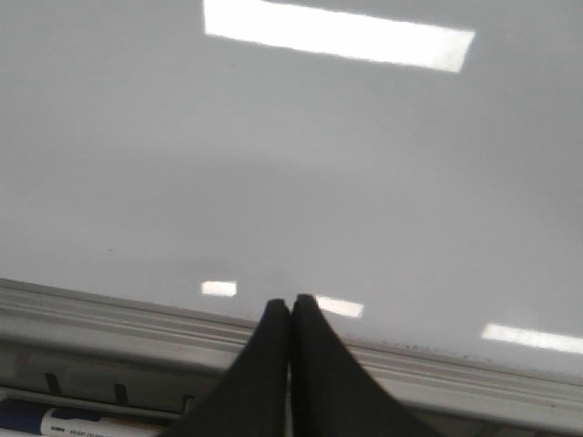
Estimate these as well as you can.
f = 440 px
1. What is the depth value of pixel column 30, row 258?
21.2cm
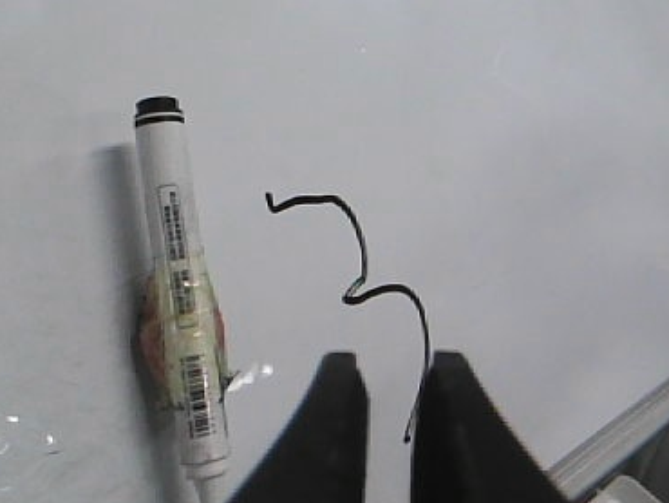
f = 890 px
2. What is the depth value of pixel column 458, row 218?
39.7cm
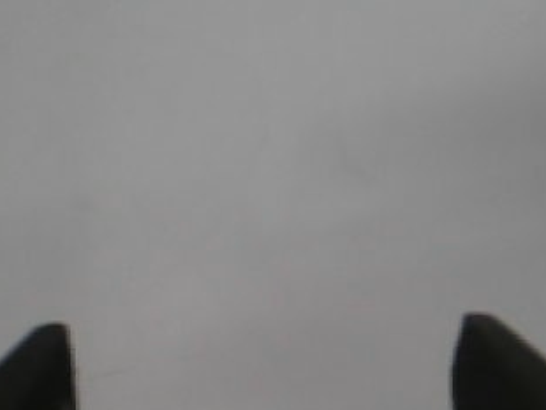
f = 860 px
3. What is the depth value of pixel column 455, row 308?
24.6cm
